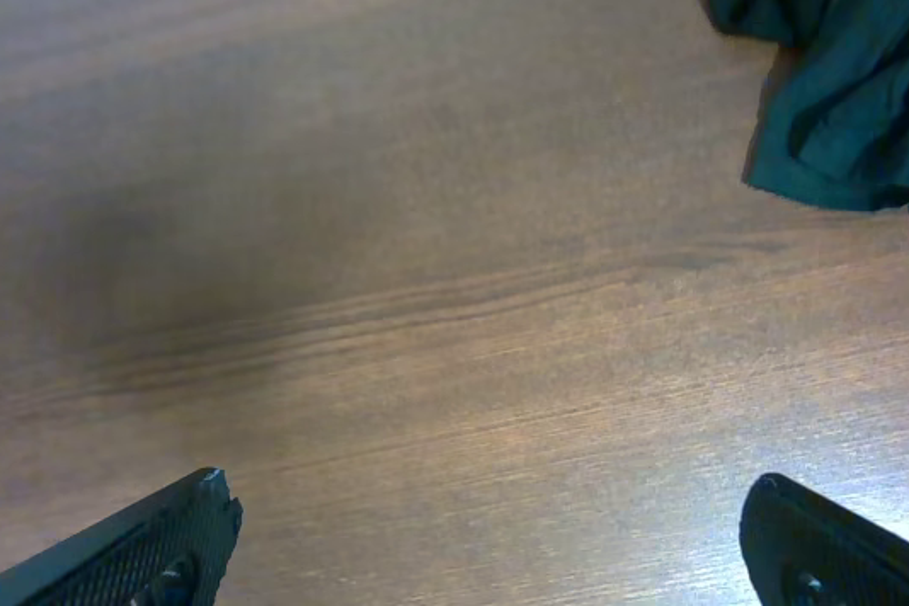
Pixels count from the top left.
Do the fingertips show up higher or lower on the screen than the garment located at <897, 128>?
lower
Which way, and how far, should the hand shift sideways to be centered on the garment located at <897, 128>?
10.1 inches right
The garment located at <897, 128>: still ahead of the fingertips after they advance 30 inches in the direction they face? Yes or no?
no
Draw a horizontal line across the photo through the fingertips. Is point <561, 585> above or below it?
below
